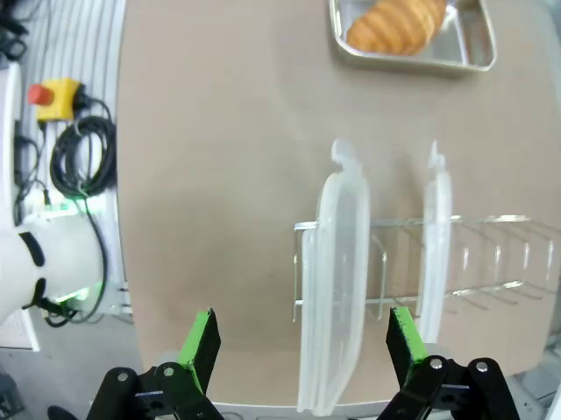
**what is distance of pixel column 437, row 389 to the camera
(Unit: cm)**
About 8.0cm

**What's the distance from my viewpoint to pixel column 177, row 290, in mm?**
About 355mm

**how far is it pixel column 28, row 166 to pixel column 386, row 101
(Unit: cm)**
About 64.2cm

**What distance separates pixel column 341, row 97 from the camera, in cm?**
About 32.3cm

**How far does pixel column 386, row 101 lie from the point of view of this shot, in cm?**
About 32.0cm

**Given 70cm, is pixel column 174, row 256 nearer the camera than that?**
Yes

